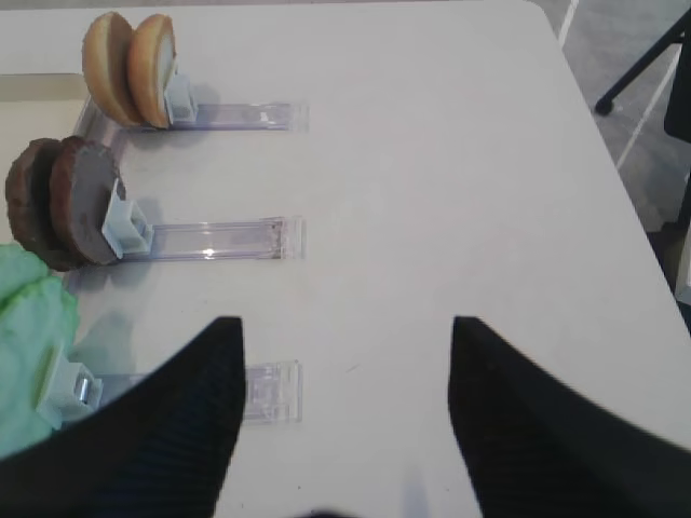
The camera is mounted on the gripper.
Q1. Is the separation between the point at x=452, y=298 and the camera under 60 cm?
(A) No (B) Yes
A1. (B)

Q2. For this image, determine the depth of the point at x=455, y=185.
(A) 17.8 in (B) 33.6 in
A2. (A)

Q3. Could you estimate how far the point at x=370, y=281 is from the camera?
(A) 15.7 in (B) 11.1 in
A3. (A)

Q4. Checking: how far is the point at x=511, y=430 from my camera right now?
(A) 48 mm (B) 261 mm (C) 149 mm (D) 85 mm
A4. (D)

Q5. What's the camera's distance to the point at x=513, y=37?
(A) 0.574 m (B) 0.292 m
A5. (A)

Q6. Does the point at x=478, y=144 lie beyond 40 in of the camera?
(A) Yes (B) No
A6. (B)

